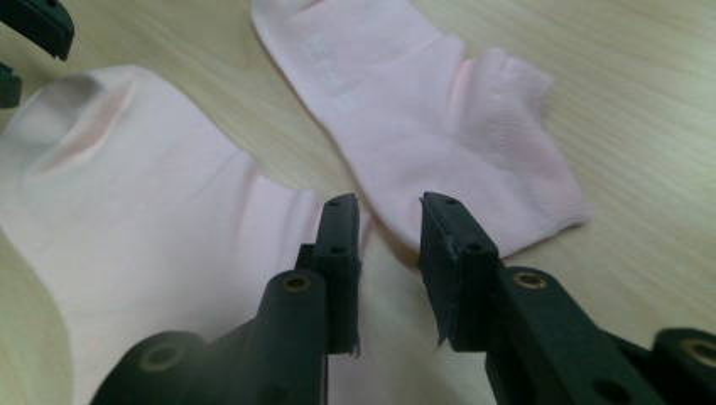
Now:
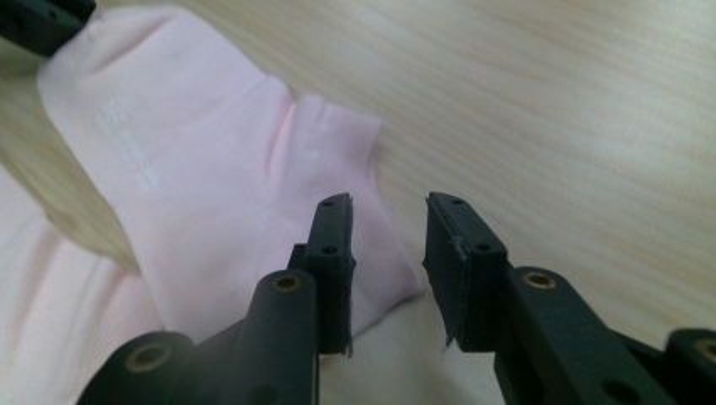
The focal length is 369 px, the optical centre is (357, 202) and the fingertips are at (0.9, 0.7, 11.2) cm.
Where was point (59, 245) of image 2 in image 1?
[256, 179]
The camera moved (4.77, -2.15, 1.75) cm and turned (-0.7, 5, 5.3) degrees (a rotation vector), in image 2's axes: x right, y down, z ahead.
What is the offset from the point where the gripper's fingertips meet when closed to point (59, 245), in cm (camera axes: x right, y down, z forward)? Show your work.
Same point in image 1: (256, 179)
Lens distortion: small
Without the rotation = (256, 179) rotated by (0.7, -5, -5.3) degrees = (218, 185)
Shift in x = 218 − 59 = 159 px
Pixels from centre = 218 − 357 = -139 px
Depth = (focal length × move right − pixels from centre × move ahead) / shift = (369 × 4.77 − (-139) × 1.75) / 159 = (1760.13 − (-243.25)) / 159 = 2003.38 / 159 = 12.6 cm
Right of the camera = (x − centre x) × depth / focal length = (59 − 357) × 12.6 / 369 = -10.2 cm
Down from the camera = (y − centre y) × depth / focal length = (245 − 202) × 12.6 / 369 = 1.5 cm
From the fingertips = (right, down, depth) − fingertips = (-10.2, 1.5, 12.6) − (0.9, 0.7, 11.2) = (-11.1, 0.8, 1.4) cm
Would closing now pinch that exact spot? no
